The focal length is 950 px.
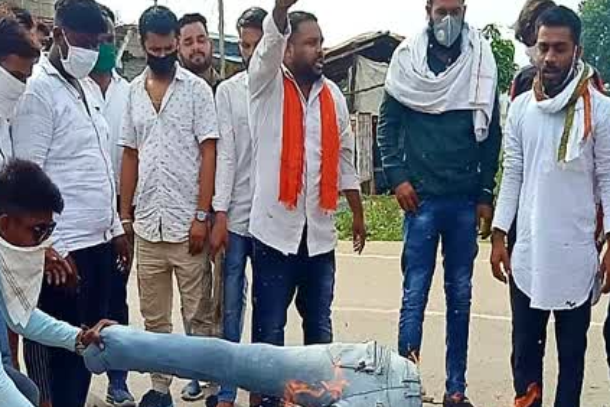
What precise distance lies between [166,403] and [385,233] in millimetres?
7422

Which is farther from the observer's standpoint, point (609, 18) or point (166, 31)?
point (609, 18)

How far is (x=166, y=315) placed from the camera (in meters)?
5.50

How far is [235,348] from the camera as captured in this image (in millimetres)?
3337

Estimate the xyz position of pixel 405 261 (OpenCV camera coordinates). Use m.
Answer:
(0.58, 0.34, 5.47)

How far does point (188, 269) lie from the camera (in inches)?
213

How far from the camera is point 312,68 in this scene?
5.14 metres

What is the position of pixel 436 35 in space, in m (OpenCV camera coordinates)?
(0.74, -0.95, 5.44)

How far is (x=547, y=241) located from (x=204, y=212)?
1.93m

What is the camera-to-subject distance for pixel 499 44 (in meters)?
20.7

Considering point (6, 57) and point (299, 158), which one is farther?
point (299, 158)

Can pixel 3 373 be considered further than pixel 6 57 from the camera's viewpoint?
No

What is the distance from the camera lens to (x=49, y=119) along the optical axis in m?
4.55

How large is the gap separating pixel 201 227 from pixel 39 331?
1.80 meters

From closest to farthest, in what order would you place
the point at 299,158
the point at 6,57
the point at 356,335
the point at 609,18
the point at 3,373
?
1. the point at 3,373
2. the point at 6,57
3. the point at 299,158
4. the point at 356,335
5. the point at 609,18

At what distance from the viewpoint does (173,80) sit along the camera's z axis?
5.43 metres

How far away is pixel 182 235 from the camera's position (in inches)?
212

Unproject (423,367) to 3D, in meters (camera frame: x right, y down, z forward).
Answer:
(0.81, 1.12, 6.46)

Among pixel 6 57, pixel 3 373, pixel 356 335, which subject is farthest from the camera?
pixel 356 335

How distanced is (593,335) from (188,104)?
382 centimetres

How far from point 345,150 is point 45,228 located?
2.43m

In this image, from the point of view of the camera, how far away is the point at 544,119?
4623mm

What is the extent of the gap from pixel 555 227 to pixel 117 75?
3.17 metres
